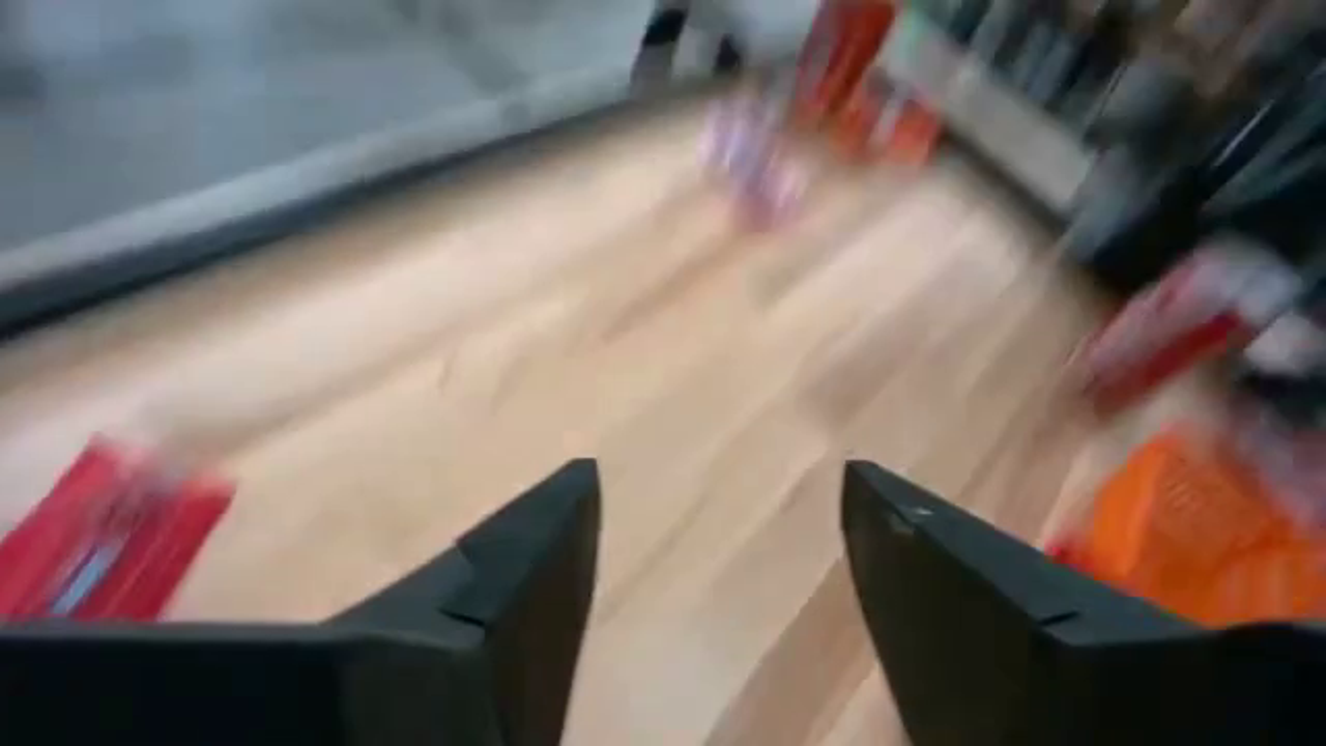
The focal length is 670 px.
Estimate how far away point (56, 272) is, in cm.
29.3
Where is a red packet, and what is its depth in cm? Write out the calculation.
Location: (114, 527)
Opposite edges: (38, 502), (175, 587)
Span in the image = sqrt((175 - 38)^2 + (587 - 502)^2) = 161 px
Actual span ≈ 6.0 cm
Distance = focal length * actual span / span in the image = 670 * 6.0 / 161 = 25.0 cm
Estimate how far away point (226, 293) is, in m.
0.322
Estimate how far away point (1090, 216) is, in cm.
61.1
